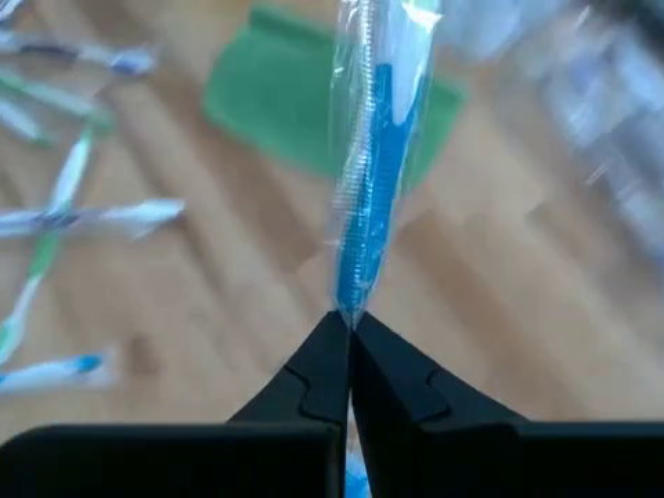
point (x=585, y=219) z-depth = 333 mm
depth reading for point (x=584, y=177) = 342 mm
camera depth of point (x=67, y=368) = 297 mm
farther from lens, point (x=429, y=338) or point (x=321, y=346) = Point (x=429, y=338)
depth order point (x=194, y=332) vs point (x=314, y=22) - farther = Point (x=314, y=22)
Distance (point (x=194, y=332), point (x=314, y=22)) = 280 mm
